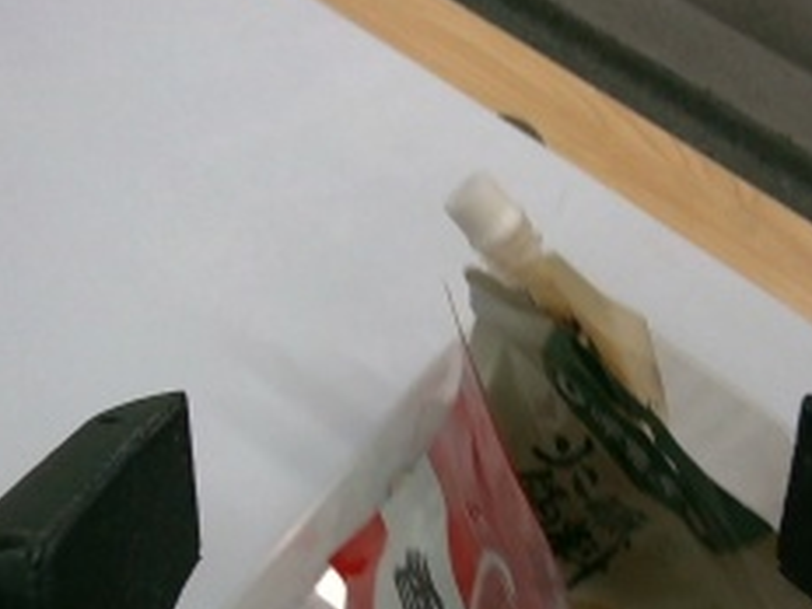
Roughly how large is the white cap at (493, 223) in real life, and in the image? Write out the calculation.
Real span ≈ 3.0 cm
Endpoints: (458, 189), (530, 260)
Apparent span = √((530 - 458)² + (260 - 189)²) = 101 px
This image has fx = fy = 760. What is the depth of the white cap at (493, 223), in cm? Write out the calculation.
Distance = focal length × real span / apparent span = 760 × 3.0 / 101 = 22.6 cm
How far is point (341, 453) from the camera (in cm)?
35.1
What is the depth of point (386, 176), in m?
0.424
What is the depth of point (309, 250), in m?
0.396
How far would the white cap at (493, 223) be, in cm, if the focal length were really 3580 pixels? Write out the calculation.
Distance = focal length × real span / apparent span = 3580 × 3.0 / 101 = 106.3 cm
